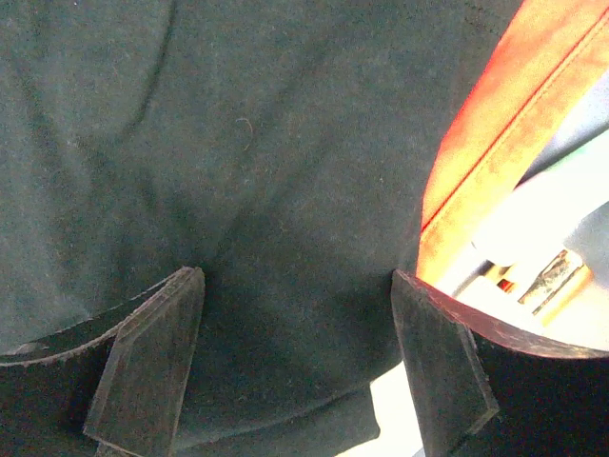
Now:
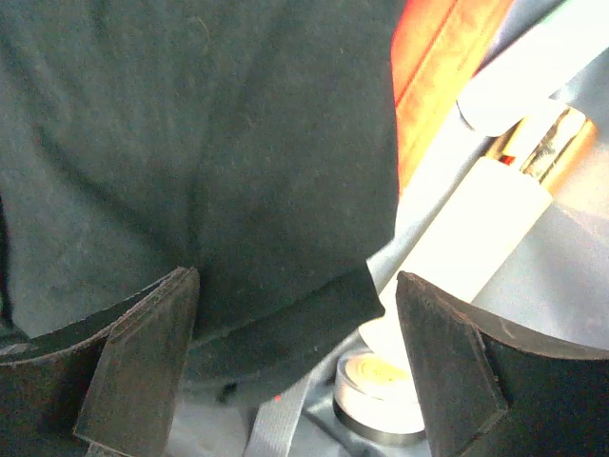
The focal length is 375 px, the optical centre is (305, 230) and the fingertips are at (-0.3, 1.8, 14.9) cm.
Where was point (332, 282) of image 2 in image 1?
[336, 400]
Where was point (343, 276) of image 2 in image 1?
[347, 395]
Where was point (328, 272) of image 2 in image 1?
[334, 390]
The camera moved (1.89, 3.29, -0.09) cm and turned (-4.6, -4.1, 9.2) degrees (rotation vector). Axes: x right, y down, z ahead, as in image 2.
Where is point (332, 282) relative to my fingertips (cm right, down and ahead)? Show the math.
Match in image 1: (336, 400)
Lens distortion: small
Corrected for the turn = (336, 400) rotated by (4.6, 4.1, -9.2) degrees = (386, 358)
Shift in y = 358 - 282 = 76 px
Pixels from centre = 358 - 230 = 128 px
Depth = (focal length * move down - pixels from centre * move ahead) / shift = (375 * 3.29 - 128 * (-0.09)) / 76 = (1233.75 - (-11.52)) / 76 = 1245.27 / 76 = 16.4 cm
Right of the camera = (x - centre x) * depth / focal length = (332 - 305) * 16.4 / 375 = 1.2 cm
Down from the camera = (y - centre y) * depth / focal length = (282 - 230) * 16.4 / 375 = 2.3 cm
From the fingertips = (right, down, depth) - fingertips = (1.2, 2.3, 16.4) - (-0.3, 1.8, 14.9) = (1.5, 0.5, 1.5) cm
Between the fingers? maybe
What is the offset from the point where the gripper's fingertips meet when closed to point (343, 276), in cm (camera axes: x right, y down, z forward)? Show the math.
Match in image 1: (347, 395)
Lens distortion: small
Corrected for the turn = (347, 395) rotated by (4.6, 4.1, -9.2) degrees = (396, 351)
Shift in y = 351 - 276 = 75 px
Pixels from centre = 351 - 230 = 121 px
Depth = (focal length * move down - pixels from centre * move ahead) / shift = (375 * 3.29 - 121 * (-0.09)) / 75 = (1233.75 - (-10.89)) / 75 = 1244.64 / 75 = 16.6 cm
Right of the camera = (x - centre x) * depth / focal length = (343 - 305) * 16.6 / 375 = 1.7 cm
Down from the camera = (y - centre y) * depth / focal length = (276 - 230) * 16.6 / 375 = 2.0 cm
From the fingertips = (right, down, depth) - fingertips = (1.7, 2.0, 16.6) - (-0.3, 1.8, 14.9) = (2.0, 0.2, 1.7) cm
Between the fingers? maybe
